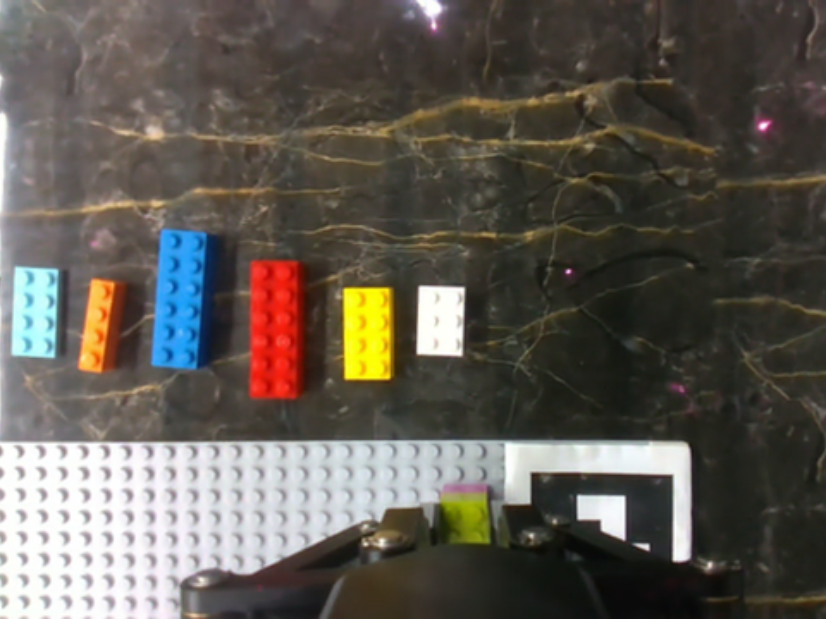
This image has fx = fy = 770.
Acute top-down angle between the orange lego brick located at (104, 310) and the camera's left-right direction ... 81 deg
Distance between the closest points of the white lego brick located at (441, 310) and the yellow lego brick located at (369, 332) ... 1 cm
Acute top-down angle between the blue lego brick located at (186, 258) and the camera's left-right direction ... 84 deg
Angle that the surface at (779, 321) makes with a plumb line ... 90 deg
